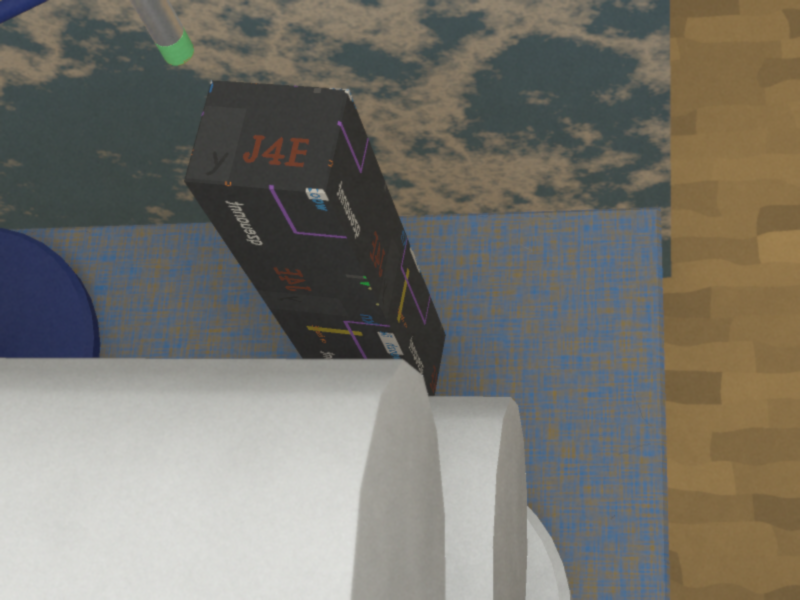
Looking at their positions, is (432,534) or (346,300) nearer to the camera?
(432,534)

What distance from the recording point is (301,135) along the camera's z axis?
43.0 cm

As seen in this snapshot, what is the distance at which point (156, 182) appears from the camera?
1.253 m

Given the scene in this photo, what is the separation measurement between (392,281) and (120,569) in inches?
11.71

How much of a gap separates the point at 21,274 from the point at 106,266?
3.9cm

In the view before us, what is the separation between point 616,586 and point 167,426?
36.0 centimetres

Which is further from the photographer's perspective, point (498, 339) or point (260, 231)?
point (498, 339)

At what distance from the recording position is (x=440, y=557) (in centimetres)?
29.9

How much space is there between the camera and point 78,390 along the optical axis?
0.822ft

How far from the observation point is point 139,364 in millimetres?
264

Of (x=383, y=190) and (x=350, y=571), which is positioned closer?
(x=350, y=571)

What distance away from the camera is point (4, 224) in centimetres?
135.0

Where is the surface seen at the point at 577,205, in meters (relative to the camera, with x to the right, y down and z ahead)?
(0.159, -0.085, 1.251)

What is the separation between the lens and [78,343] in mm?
636

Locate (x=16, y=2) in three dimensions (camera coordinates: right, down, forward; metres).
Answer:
(-0.116, -0.090, 0.421)

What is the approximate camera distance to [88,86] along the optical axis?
1.108 m

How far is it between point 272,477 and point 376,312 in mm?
281
